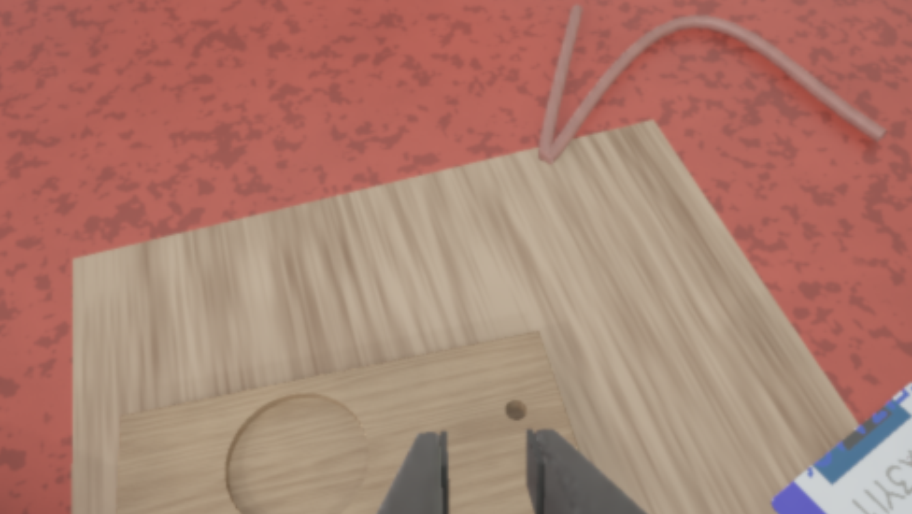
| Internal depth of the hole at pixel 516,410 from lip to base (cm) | 0.8 |
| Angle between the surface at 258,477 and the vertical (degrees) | 90 |
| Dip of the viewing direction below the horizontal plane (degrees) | 54 |
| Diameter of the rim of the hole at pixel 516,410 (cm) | 0.8 |
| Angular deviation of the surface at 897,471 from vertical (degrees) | 90 |
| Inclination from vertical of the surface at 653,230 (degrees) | 90 |
